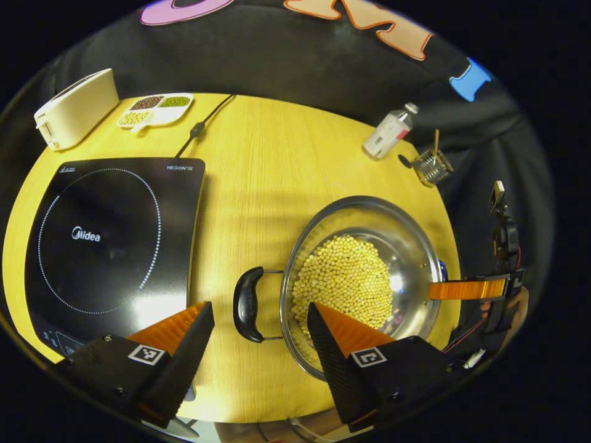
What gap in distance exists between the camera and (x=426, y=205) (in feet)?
1.364

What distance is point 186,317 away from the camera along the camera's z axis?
101 mm

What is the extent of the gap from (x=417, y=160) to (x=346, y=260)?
425mm

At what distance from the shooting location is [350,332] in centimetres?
9.8

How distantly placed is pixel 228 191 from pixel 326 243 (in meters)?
0.159

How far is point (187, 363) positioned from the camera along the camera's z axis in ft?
0.210

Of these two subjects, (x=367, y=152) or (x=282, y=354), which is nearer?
(x=282, y=354)

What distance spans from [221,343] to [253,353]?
4.1 cm

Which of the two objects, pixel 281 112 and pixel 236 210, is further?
pixel 281 112

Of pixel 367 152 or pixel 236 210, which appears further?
pixel 367 152

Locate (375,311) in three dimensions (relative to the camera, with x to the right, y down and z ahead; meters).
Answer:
(0.125, 0.149, 0.249)

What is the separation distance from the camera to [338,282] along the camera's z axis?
9.81 inches

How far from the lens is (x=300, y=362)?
5.00 inches

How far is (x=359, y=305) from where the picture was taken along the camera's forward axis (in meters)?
0.245

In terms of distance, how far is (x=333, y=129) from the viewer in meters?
0.415

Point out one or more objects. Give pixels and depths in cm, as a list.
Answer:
- induction cooktop (114,240): 14.1 cm
- pot (364,280): 26.4 cm

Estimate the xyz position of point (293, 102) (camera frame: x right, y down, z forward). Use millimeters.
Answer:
(10, -346, 420)

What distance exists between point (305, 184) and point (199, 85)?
15.33 inches
